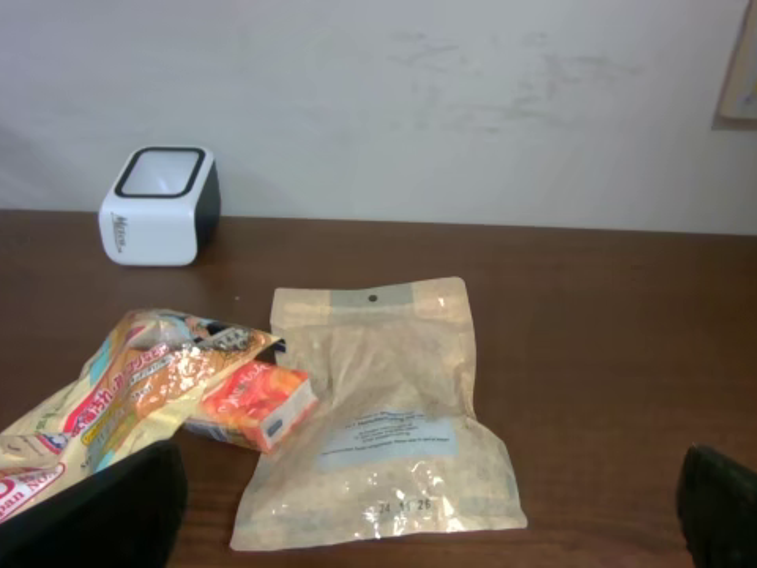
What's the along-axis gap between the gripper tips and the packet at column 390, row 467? 12.8 cm
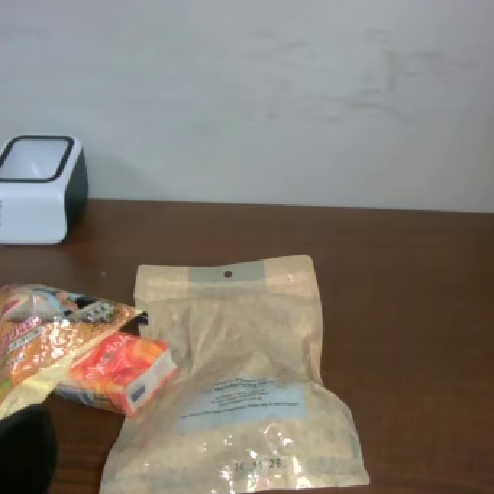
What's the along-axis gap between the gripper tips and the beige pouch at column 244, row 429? 12.9 cm
